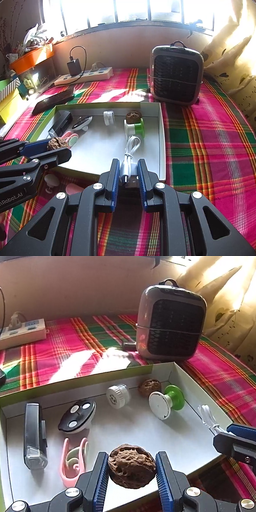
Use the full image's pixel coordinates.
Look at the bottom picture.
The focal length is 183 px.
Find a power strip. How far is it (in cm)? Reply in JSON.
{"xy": [24, 336], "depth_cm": 30.4}
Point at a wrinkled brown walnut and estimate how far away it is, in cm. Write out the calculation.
Position in the image: (149, 386)
Edge pixels: (139, 392), (160, 382)
Apparent span = sqrt((160 - 139)**2 + (392 - 382)**2) = 23 px
Actual span ~ 3.1 cm
Depth = focal length * actual span / apparent span = 183 * 3.1 / 23 = 24.7 cm
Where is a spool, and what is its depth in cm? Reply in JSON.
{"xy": [165, 402], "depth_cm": 20.2}
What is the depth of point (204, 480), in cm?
17.3
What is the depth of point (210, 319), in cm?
55.6
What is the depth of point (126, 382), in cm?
23.9
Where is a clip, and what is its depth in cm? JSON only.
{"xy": [73, 460], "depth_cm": 15.4}
